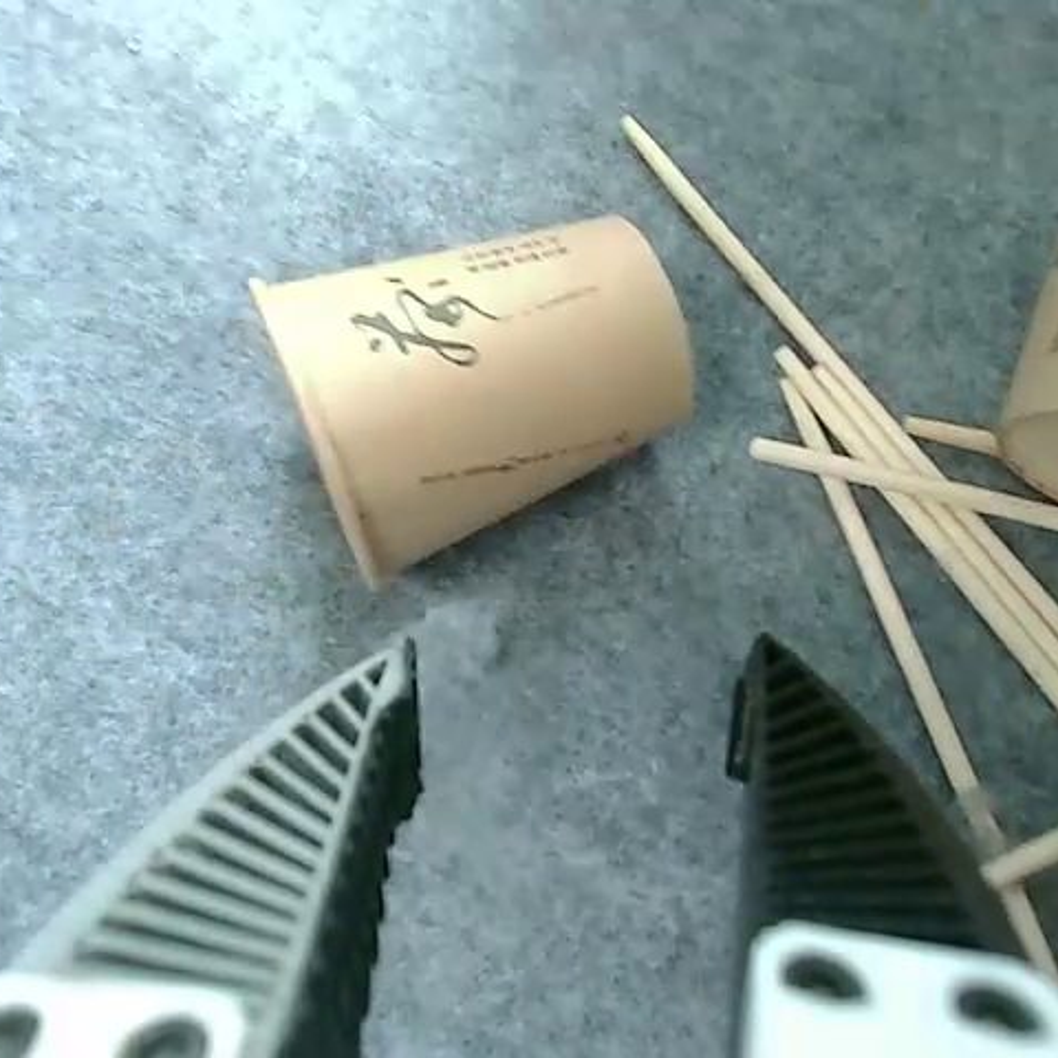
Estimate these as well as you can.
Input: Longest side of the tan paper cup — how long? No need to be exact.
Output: 3 inches
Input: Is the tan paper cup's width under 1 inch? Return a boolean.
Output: false
